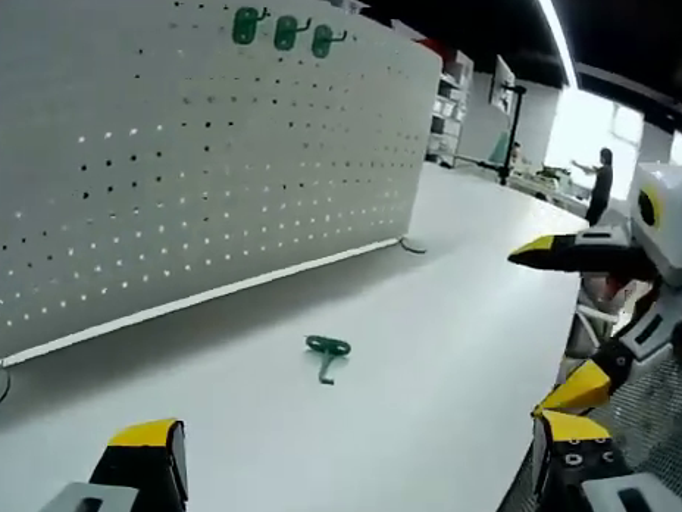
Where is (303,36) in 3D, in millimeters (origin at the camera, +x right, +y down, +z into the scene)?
(-46, -254, 293)

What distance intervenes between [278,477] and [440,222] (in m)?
0.702

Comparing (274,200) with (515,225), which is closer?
(274,200)

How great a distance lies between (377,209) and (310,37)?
0.978 ft

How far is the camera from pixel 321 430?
0.725 ft

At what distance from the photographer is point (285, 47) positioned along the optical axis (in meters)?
0.288

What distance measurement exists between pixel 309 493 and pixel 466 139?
5.405m

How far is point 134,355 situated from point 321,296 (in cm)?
23.9

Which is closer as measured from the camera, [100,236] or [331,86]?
[100,236]

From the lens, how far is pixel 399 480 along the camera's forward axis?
18.3cm

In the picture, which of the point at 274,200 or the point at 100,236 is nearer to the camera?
the point at 100,236

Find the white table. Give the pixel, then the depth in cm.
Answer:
(369, 473), 18.9 cm

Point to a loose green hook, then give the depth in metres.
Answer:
(325,350), 0.302 metres

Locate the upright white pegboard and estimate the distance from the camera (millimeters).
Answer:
(163,149), 255 millimeters

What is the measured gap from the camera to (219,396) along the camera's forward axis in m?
0.235

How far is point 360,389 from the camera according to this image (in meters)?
0.265

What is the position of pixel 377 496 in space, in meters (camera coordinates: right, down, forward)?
(0.023, 0.168, 0.170)

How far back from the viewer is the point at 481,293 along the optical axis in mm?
458

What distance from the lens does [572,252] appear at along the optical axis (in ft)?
0.672

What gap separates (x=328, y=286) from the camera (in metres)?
0.424
